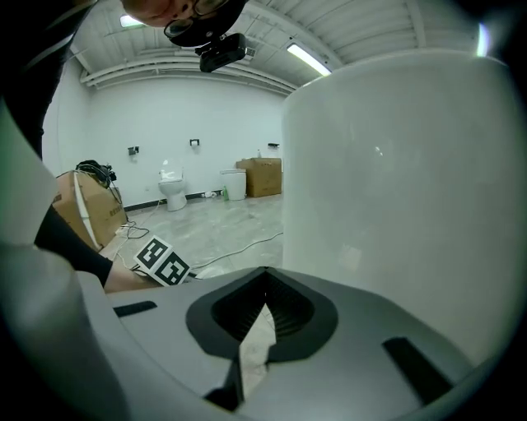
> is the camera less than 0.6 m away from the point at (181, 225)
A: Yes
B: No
B
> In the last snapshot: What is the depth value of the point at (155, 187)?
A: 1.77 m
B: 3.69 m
A
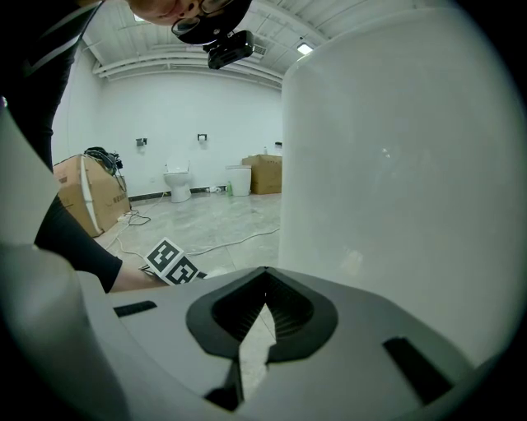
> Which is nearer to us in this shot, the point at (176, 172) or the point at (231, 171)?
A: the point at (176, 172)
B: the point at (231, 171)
A
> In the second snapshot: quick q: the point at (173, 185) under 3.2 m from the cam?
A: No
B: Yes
B
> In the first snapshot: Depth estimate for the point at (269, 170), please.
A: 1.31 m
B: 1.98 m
B
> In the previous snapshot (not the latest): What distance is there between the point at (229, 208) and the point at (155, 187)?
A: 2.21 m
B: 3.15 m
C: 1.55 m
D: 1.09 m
C
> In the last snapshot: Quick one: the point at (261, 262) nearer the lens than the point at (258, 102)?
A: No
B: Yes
B
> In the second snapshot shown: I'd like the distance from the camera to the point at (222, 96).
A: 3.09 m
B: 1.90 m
B
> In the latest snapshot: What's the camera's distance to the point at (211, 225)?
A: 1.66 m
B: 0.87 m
B
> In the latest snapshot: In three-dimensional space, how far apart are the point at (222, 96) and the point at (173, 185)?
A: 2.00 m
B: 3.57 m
A
